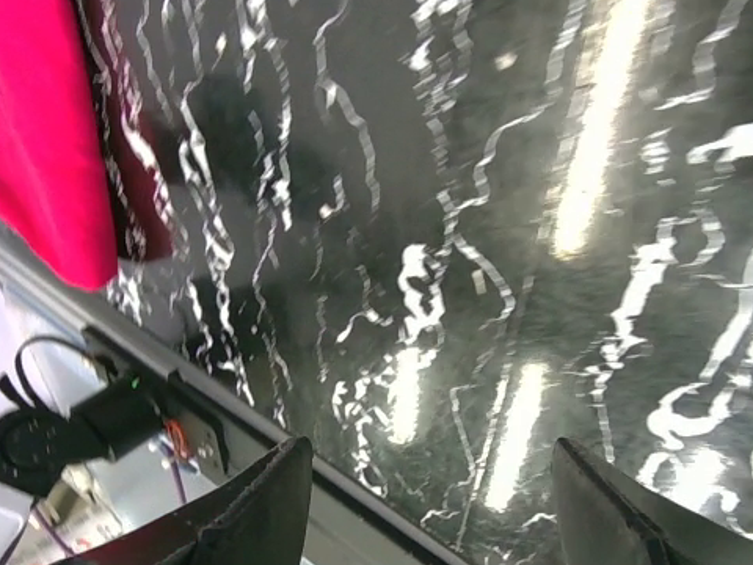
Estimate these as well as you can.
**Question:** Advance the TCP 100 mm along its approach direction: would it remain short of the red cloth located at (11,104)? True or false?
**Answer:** True.

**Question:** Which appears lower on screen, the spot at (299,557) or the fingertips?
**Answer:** The spot at (299,557) is lower in the 2D image.

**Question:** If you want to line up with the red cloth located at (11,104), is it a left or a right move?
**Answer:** Left, no doubt.

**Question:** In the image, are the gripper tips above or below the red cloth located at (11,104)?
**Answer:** The gripper tips appear below the red cloth located at (11,104) in the image.

